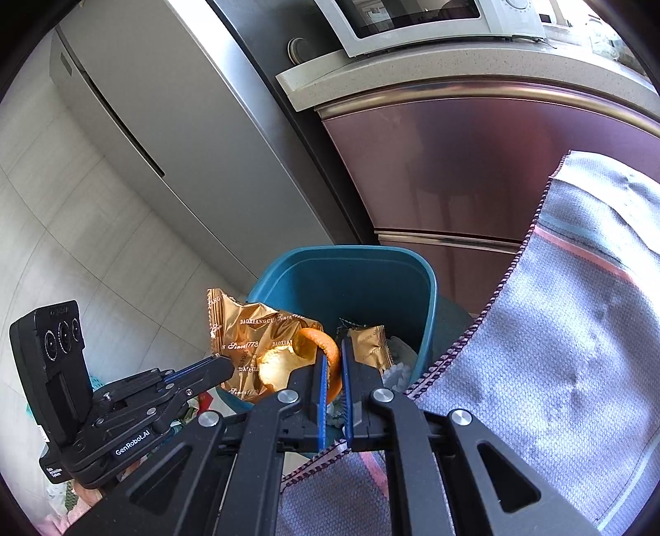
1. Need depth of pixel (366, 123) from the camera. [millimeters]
Its depth is about 352 mm.
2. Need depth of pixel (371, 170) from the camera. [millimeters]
Its depth is about 441 mm.
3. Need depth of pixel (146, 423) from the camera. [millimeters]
Its depth is about 93 mm.
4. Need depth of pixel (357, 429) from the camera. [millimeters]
Its depth is about 66 mm.
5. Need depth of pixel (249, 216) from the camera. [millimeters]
Its depth is about 616 mm.
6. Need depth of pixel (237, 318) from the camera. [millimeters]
Its depth is about 167 mm.
